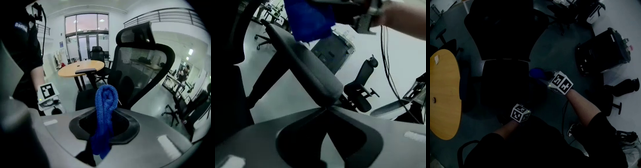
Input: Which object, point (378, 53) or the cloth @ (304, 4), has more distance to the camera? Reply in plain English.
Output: Point (378, 53) is the more distant one.
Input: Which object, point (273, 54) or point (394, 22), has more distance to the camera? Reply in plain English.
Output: Point (273, 54) is the more distant one.
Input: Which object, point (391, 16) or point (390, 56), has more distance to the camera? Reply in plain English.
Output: Point (390, 56) is the more distant one.
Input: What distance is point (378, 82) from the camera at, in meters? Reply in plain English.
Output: Estimated at 1.64 m.
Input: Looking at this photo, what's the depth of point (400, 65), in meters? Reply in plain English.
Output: 1.37 m.
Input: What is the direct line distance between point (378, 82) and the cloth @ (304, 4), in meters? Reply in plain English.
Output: The distance is about 1.97 m.
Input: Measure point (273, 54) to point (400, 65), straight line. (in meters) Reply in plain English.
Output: Estimated: 2.52 m.
